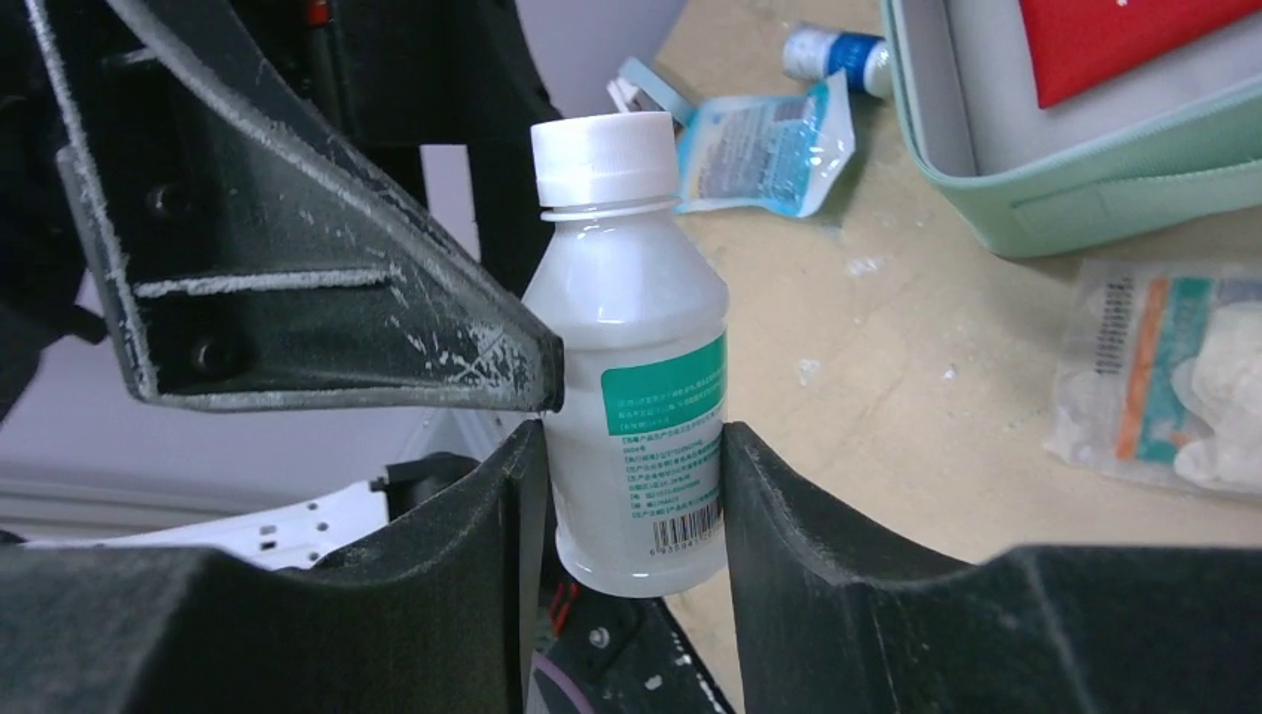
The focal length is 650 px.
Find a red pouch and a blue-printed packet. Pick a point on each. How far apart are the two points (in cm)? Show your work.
Red pouch: at (1093, 37), depth: about 29.9 cm
Blue-printed packet: at (1124, 424), depth: about 27.5 cm
Difference across the image: about 17.9 cm
Depth difference = 29.9 - 27.5 = 2.4 cm
Total distance = sqrt(difference across the image^2 + depth difference^2) = sqrt(17.9^2 + 2.4^2) = 18.1 cm
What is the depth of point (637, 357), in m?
0.12
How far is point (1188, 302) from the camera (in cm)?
26.9
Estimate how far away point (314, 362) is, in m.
0.12
